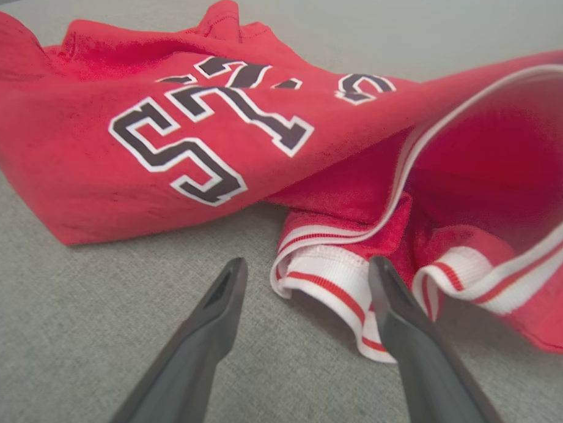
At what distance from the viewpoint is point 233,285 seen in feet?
0.297

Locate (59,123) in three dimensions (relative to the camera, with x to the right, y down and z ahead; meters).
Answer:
(-0.103, -0.040, 0.148)

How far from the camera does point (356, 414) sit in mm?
110

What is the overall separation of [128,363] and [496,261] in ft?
0.489

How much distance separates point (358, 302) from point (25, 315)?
15.6 cm

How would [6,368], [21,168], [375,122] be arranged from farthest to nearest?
1. [21,168]
2. [6,368]
3. [375,122]

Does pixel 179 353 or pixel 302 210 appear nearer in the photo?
pixel 179 353

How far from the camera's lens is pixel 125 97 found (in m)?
0.144

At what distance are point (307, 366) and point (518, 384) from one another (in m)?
0.091

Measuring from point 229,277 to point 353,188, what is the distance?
0.205ft

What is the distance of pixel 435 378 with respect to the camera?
0.190 feet

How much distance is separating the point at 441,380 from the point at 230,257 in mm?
118

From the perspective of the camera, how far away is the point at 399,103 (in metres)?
0.100

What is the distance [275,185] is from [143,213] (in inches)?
2.53

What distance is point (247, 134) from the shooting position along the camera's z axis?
120mm

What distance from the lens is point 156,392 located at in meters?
0.058

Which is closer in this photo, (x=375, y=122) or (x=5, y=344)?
(x=375, y=122)

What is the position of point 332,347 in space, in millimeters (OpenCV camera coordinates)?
(22, 60, 127)

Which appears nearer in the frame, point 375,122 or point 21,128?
point 375,122

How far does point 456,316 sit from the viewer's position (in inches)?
5.23

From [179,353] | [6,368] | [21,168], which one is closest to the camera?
[179,353]

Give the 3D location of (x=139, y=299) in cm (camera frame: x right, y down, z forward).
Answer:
(-6.9, 4.2, 14.7)

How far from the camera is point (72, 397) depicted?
4.76 inches
